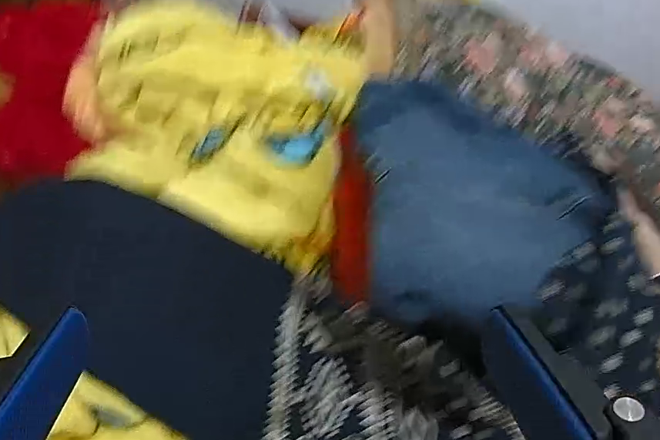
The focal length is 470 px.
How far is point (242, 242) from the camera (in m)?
0.33
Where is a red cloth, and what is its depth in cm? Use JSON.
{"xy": [33, 44], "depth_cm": 41.0}
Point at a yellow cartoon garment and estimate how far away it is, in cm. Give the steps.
Pixel: (221, 117)
Endpoints: (97, 99), (338, 156)
Apparent size = √((338 - 97)² + (156 - 99)²) = 248 px
Actual size ≈ 22.1 cm
Depth = focal length · actual size / apparent size = 470 · 22.1 / 248 = 41.9 cm
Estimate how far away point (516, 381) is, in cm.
9.4
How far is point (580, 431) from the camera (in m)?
0.06
